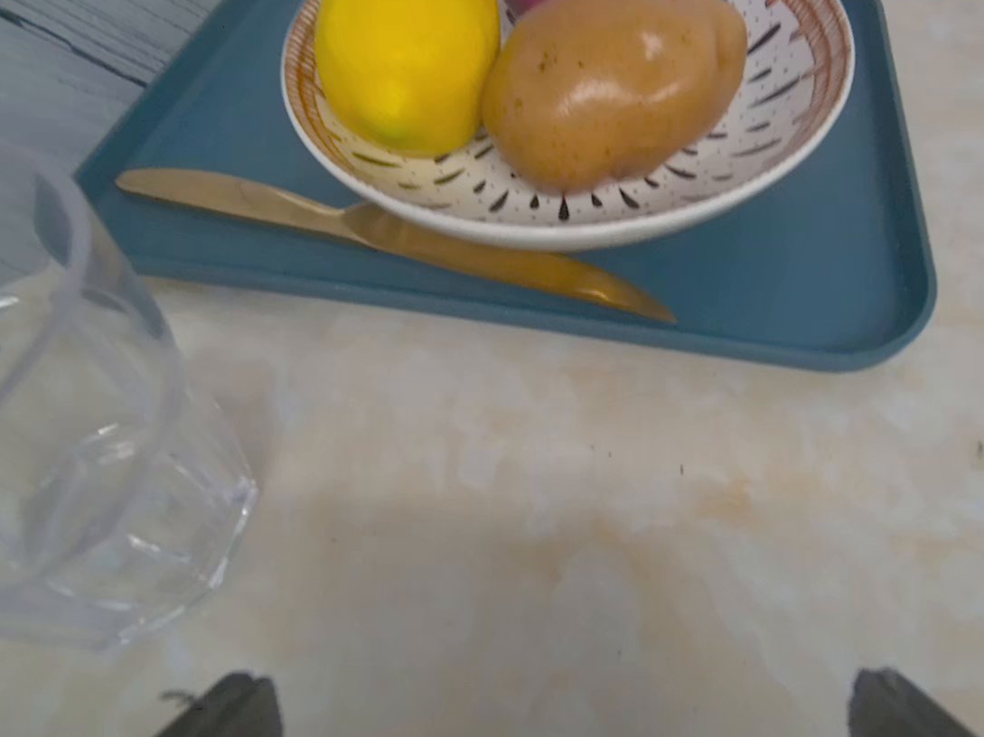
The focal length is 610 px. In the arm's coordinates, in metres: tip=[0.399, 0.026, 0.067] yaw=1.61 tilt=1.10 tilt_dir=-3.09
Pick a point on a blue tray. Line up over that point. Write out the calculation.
Blue tray: pixel (829, 297)
Going straight down, the gripper lands at: (545, 726)
Offset right in the picture ~ 0.091 m
Offset up in the picture ~ 0.109 m
Picture right, in the arm's axes = (cos(yaw), sin(yaw)) = (cos(1.61), sin(1.61)) = (-0.039, 0.999)
Picture up, in the arm's axes = (-sin(yaw), cos(yaw)) = (-0.999, -0.039)
Move = offset right * picture right + offset up * picture up = 0.091 * (-0.039, 0.999) + 0.109 * (-0.999, -0.039) = (-0.112, 0.087) m
Target = tip + move = (0.399, 0.026) + (-0.112, 0.087) = (0.287, 0.113) m
Distance to move = sqrt((-0.112)**2 + 0.087**2) = 0.142 m
Lined up already (within 0.02 m)? 0.142 >= 0.02, so no
